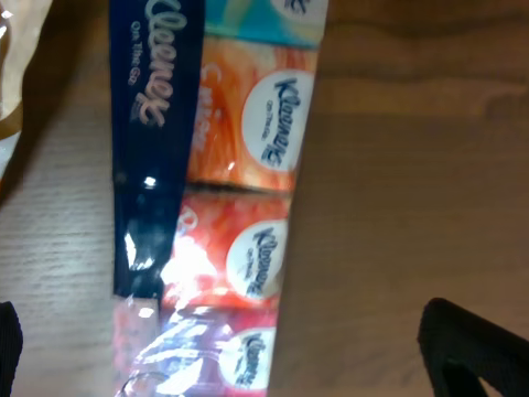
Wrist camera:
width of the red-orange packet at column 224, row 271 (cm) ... 4
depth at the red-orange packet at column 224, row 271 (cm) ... 14
